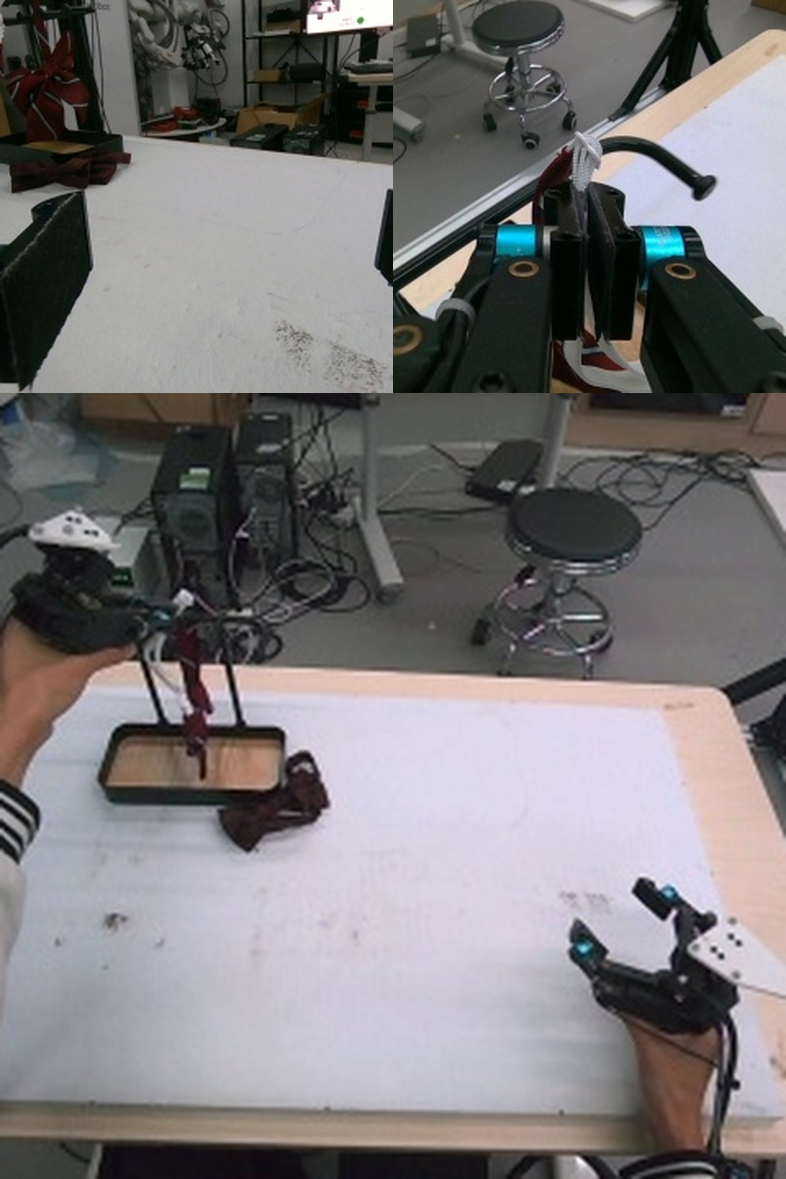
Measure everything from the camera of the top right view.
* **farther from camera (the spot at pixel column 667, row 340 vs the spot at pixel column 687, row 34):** the spot at pixel column 687, row 34
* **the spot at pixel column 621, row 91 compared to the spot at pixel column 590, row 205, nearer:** the spot at pixel column 590, row 205
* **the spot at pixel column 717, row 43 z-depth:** 1.9m
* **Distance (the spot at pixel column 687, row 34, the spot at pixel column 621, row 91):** 0.4m
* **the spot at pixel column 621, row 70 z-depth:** 1.8m
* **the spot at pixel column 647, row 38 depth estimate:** 2.0m
